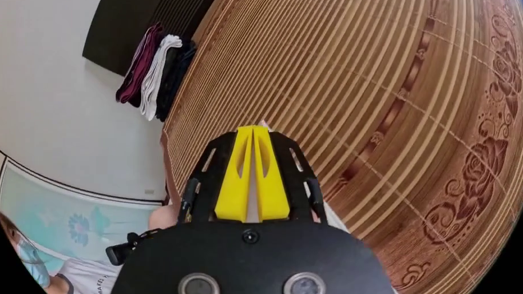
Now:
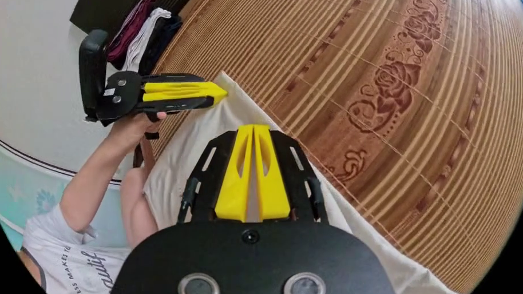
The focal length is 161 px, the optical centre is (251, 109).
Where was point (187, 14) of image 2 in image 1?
[201, 39]
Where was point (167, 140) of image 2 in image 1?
hidden
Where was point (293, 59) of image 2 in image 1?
[352, 124]
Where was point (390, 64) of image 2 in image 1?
[483, 140]
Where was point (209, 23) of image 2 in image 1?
[224, 52]
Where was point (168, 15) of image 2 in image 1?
[179, 44]
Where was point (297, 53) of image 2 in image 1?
[358, 113]
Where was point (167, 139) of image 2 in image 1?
hidden
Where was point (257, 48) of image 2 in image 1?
[294, 97]
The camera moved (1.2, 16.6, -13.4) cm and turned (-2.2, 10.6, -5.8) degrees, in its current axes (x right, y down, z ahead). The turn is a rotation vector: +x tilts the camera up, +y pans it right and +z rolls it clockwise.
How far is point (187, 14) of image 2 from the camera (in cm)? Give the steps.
Match in image 1: (201, 39)
Lens distortion: too large to triangulate
Depth ≈ 110.5 cm
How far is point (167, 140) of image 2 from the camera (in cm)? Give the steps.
Match in image 1: hidden, so can't triangulate
Depth ≈ 65.0 cm
